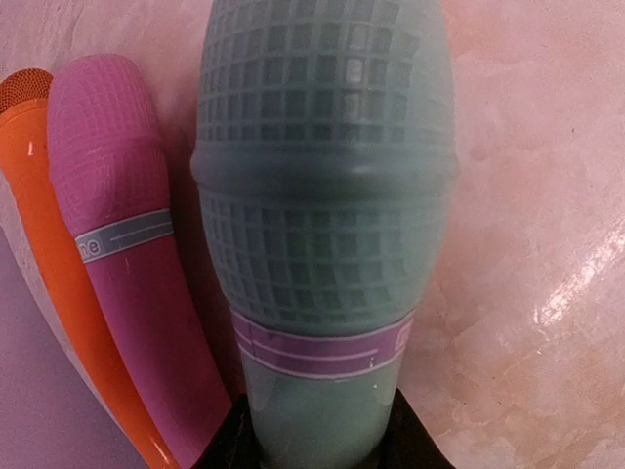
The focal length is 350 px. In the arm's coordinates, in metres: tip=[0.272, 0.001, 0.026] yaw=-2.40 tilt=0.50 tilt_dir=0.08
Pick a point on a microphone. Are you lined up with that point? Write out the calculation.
Microphone: at (324, 160)
Where the gripper would land: (340, 374)
Error right in the image ≈ 0.016 m, ignoring height (the point only appears left of the landing spot because of the viewpoint)
Error up in the image ≈ 0.068 m
Image right, in the arm's axes = (cos(yaw), sin(yaw)) = (cos(-2.40), sin(-2.40)) = (-0.737, -0.675)
Image up, in the arm's axes = (-sin(yaw), cos(yaw)) = (0.675, -0.737)
Move = error right · image right + error up · image up = 0.016 · (-0.737, -0.675) + 0.068 · (0.675, -0.737) = (0.034, -0.061) m
New position = tip + move = (0.272, 0.001) + (0.034, -0.061) = (0.306, -0.060) m
Distance to move = √(0.034² + (-0.061)²) = 0.070 m
Lined up (within 0.02 m)? 0.070 ≥ 0.02, so no
